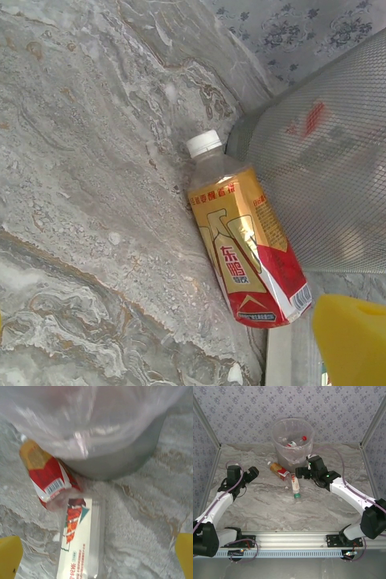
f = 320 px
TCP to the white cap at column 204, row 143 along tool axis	0.208 metres
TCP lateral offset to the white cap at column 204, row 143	right 0.044 metres
